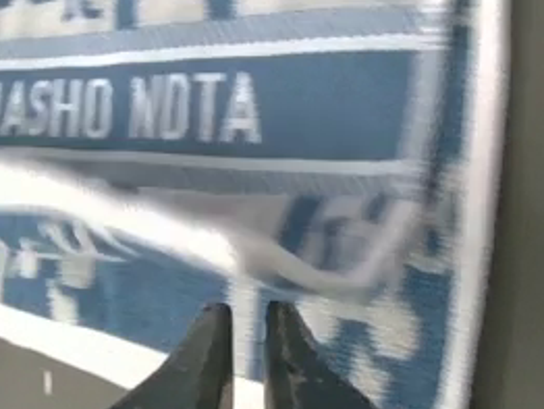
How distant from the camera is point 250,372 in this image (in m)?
0.206

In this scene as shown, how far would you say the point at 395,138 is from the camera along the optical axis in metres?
0.179

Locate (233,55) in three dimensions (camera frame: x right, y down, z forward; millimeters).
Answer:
(-10, -38, 210)

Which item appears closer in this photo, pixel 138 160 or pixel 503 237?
pixel 503 237

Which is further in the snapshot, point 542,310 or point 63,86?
point 63,86

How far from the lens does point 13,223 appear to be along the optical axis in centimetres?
23.8

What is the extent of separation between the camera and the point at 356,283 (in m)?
0.179

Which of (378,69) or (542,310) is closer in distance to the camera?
(542,310)

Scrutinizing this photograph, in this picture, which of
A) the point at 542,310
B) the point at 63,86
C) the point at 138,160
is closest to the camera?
the point at 542,310

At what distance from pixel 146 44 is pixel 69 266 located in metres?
0.074

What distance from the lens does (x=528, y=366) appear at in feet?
0.528

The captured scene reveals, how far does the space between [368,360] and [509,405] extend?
0.110 feet

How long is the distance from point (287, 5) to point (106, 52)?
6.9 cm

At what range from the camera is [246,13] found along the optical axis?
0.206m

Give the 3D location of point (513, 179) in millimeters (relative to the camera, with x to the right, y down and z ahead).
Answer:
(48, -5, 163)

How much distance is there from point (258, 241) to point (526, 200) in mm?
59

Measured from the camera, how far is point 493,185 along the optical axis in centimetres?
16.5

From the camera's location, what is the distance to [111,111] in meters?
0.241

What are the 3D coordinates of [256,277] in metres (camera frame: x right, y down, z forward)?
(-0.004, 0.016, 0.183)

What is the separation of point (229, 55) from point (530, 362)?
10.6cm

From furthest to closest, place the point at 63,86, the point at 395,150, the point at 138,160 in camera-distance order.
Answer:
the point at 63,86 → the point at 138,160 → the point at 395,150

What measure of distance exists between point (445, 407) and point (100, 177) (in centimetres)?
12.3

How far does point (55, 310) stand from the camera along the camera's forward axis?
26.3 centimetres
